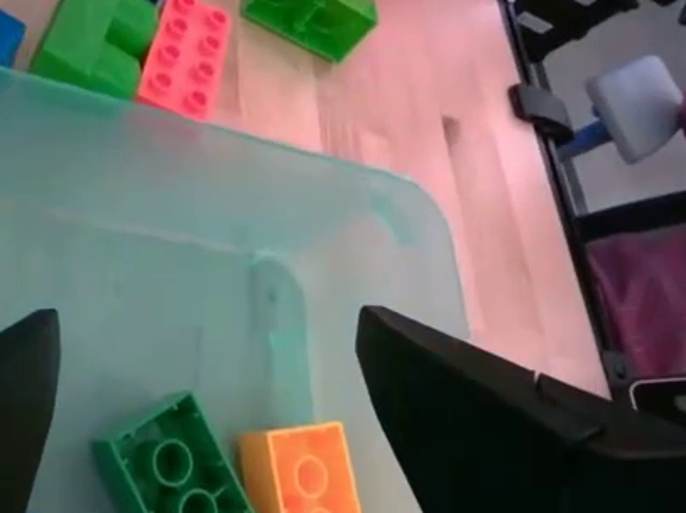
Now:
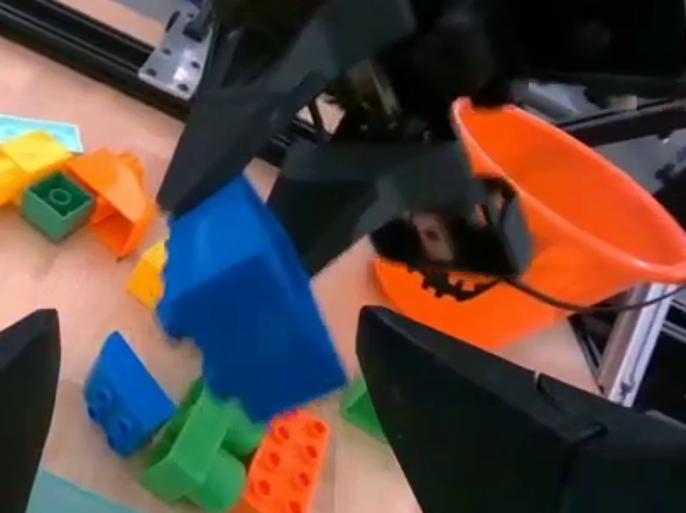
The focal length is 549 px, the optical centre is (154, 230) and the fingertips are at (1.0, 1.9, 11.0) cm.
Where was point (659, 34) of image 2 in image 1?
out of view
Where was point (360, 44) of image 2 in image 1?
out of view
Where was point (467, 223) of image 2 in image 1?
out of view
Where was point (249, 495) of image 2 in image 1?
[147, 90]
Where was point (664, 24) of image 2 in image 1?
out of view
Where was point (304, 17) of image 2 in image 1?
out of view
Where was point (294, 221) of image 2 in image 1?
out of view
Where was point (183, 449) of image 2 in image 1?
[61, 42]
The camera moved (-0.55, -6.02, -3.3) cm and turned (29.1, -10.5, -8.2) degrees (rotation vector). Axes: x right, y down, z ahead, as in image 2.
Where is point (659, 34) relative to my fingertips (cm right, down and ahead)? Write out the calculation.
Same point in image 1: out of view, so can't triangulate
Estimated depth: about 12.5 cm
Right of the camera = (x - centre x) * depth / focal length = (659 - 154) * 12.5 / 549 = 11.5 cm
Down from the camera = (y - centre y) * depth / focal length = (34 - 230) * 12.5 / 549 = -4.5 cm
Offset = (right, down, depth) - fingertips = (11.5, -4.5, 12.5) - (1.0, 1.9, 11.0) = (10.5, -6.4, 1.5) cm
Would closing now pinch that exact spot? no
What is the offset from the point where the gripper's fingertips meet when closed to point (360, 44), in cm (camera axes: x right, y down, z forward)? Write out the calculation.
Same point in image 1: out of view, so can't triangulate
Estimated depth: about 13.7 cm
Right of the camera = (x - centre x) * depth / focal length = (360 - 154) * 13.7 / 549 = 5.1 cm
Down from the camera = (y - centre y) * depth / focal length = (44 - 230) * 13.7 / 549 = -4.6 cm
Offset = (right, down, depth) - fingertips = (5.1, -4.6, 13.7) - (1.0, 1.9, 11.0) = (4.1, -6.5, 2.7) cm
Would closing now pinch that exact spot? no
